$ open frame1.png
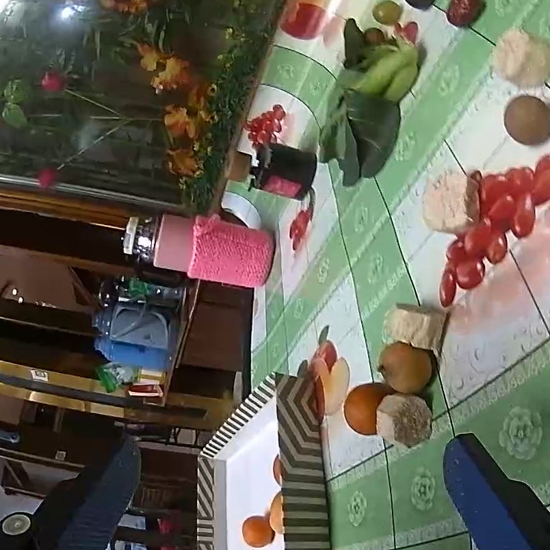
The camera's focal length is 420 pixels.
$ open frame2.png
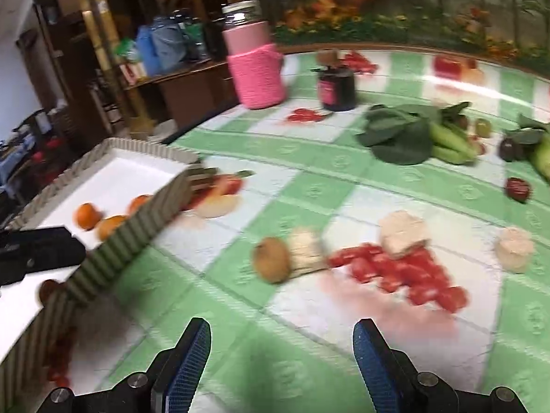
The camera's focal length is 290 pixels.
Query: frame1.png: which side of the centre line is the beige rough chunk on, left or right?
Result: Right
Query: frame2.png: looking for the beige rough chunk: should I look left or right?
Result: Right
